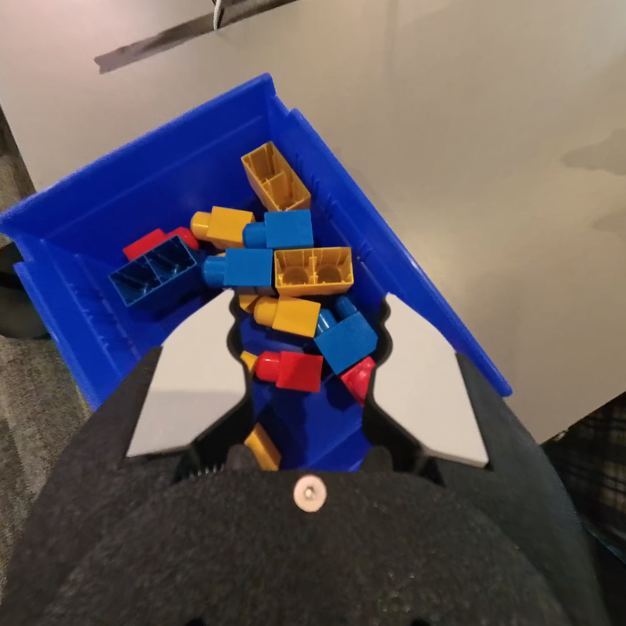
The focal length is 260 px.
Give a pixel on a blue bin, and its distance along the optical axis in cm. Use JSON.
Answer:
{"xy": [101, 203], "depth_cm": 19.9}

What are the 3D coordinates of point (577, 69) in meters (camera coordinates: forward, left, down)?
(0.327, -0.330, -0.303)

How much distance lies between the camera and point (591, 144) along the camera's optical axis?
1.024 feet

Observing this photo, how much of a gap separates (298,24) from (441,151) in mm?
236

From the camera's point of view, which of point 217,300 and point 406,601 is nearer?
point 406,601

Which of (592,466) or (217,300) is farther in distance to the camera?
(592,466)

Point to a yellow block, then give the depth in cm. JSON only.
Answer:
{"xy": [294, 315], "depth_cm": 23.4}

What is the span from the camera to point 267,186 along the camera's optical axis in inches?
8.99

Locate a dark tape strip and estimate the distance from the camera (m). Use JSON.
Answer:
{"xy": [162, 44], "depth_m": 0.312}

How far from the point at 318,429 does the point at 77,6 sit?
564 millimetres

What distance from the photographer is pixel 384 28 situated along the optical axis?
1.071 ft

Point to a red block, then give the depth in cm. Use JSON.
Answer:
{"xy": [298, 371], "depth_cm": 22.7}

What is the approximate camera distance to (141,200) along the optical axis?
0.214 m

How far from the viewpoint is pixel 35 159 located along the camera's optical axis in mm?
285

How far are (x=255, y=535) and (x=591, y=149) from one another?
49.0 centimetres

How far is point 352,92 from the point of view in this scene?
0.312 meters

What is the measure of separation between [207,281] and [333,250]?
4.22 inches

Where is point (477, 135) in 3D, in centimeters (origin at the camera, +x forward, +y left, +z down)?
(30.9, -19.4, -20.9)

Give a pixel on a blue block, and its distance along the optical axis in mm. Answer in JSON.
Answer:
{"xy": [345, 342], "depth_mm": 232}

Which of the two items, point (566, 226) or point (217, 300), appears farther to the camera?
point (566, 226)

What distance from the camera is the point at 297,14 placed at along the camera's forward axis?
0.325m

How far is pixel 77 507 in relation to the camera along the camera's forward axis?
0.050 meters
